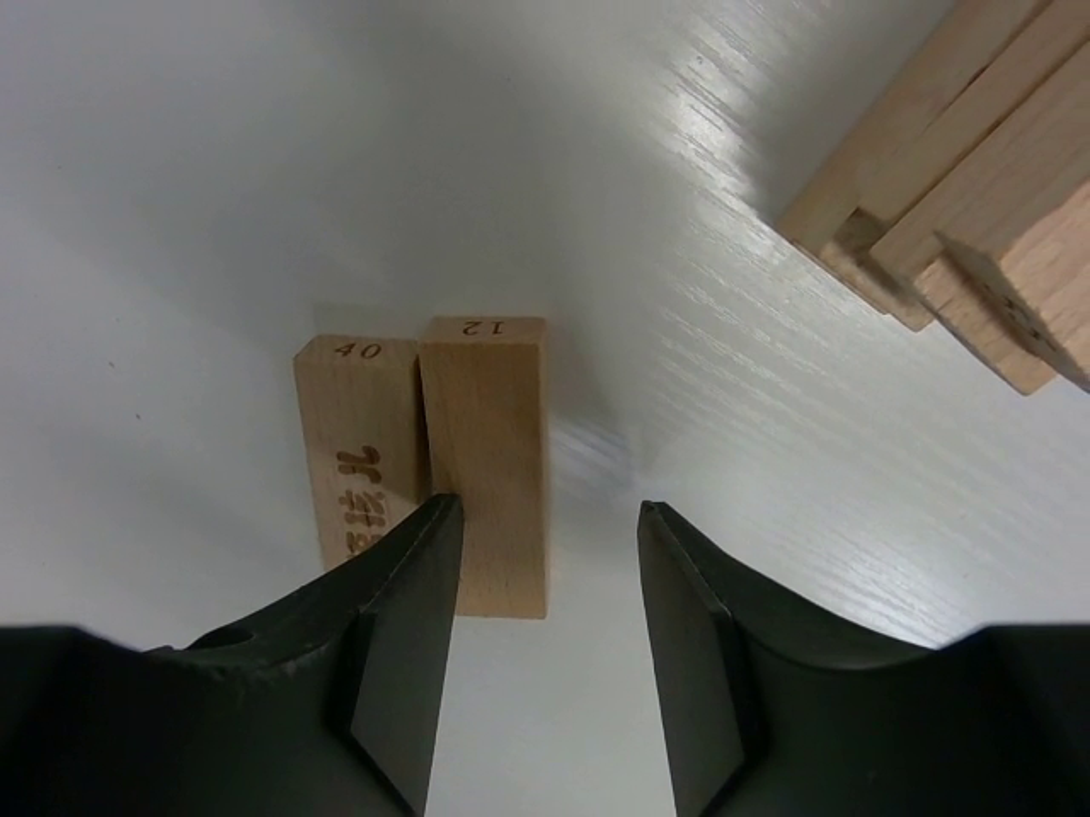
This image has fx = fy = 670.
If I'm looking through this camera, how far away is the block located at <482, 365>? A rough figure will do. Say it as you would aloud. thirteen centimetres
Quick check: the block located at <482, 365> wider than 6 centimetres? no
